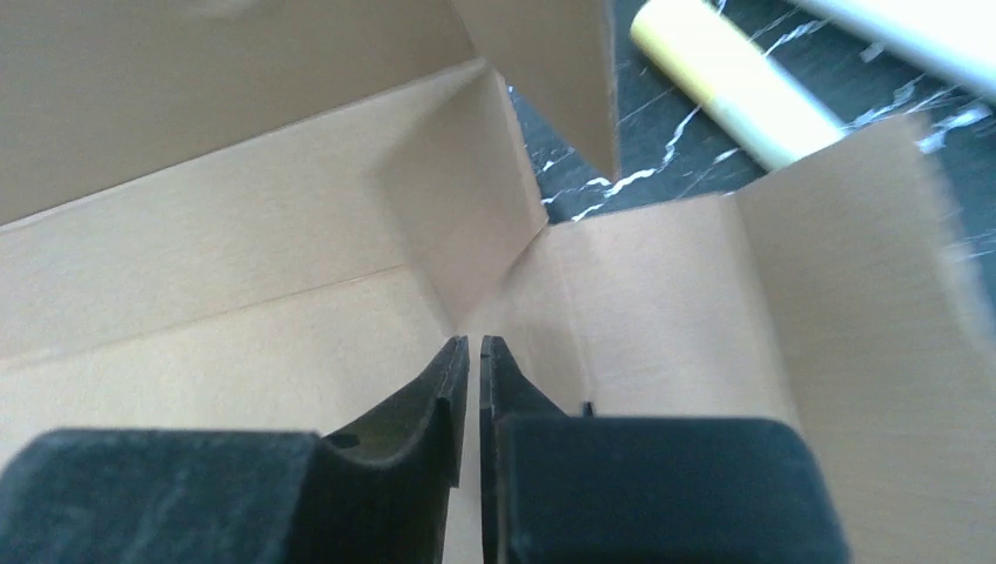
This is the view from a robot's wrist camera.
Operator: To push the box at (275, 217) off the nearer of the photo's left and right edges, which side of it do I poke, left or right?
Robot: right
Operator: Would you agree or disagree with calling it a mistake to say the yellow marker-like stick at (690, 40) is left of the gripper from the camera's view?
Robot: agree
